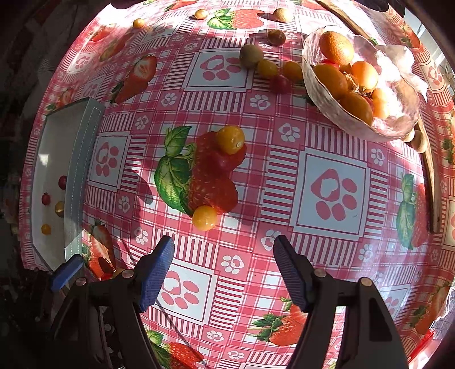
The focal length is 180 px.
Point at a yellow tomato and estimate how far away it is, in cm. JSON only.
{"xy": [204, 217], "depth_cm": 13.9}
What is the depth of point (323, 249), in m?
0.131
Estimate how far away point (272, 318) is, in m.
0.137
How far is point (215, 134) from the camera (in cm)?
15.7
